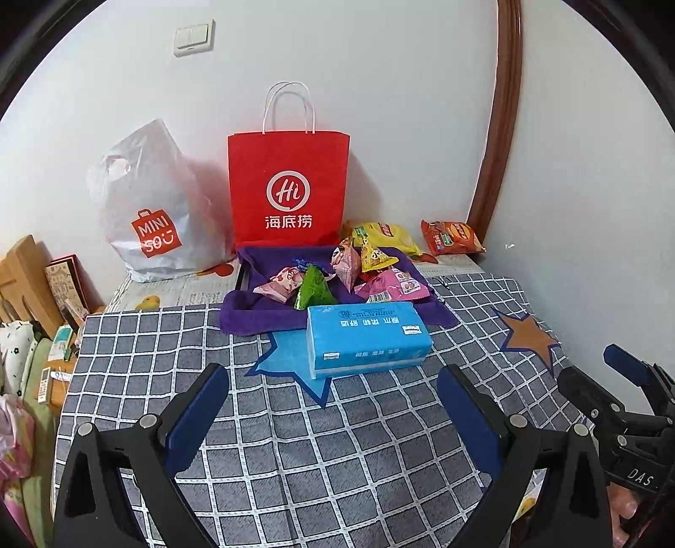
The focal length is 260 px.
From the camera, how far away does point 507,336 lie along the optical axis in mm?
399

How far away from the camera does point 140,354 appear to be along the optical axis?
0.306 meters

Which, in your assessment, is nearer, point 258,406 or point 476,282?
point 258,406

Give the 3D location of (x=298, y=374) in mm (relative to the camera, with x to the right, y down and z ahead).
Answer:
(-45, 107, 328)

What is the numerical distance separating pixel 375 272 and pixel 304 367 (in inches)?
9.04

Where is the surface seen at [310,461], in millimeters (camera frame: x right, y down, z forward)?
(-24, 177, 229)

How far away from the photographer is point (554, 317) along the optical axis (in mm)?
473

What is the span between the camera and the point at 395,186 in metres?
0.626

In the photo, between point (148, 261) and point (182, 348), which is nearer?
point (182, 348)

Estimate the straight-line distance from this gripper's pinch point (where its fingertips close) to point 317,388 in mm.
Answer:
202

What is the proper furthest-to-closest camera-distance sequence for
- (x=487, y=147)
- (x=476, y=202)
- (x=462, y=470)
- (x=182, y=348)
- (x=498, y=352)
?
(x=476, y=202)
(x=487, y=147)
(x=498, y=352)
(x=182, y=348)
(x=462, y=470)

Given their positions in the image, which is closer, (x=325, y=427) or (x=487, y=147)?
(x=325, y=427)

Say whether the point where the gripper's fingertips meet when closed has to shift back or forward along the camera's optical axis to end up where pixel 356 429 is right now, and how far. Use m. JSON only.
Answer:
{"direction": "forward", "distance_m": 0.136}

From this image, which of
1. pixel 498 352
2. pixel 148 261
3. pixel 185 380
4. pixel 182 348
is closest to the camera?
pixel 185 380

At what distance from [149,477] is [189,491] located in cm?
23.7

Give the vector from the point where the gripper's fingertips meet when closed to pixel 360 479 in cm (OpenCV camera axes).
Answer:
(2.9, 16.0, 8.7)

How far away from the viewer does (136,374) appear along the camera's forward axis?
28.0 centimetres

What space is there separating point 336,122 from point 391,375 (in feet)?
1.721

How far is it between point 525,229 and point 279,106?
68.9 cm

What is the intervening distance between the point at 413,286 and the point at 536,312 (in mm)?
450

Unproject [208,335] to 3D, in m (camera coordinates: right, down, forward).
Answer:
(-0.187, 0.065, 0.356)

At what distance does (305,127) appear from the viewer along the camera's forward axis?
0.485 metres

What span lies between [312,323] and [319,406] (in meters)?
0.106

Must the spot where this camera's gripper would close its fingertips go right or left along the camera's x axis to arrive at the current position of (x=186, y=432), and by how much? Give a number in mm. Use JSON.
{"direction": "left", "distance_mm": 48}

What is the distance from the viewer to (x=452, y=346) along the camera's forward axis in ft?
1.249

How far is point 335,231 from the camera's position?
53.5cm

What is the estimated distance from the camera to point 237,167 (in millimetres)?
412
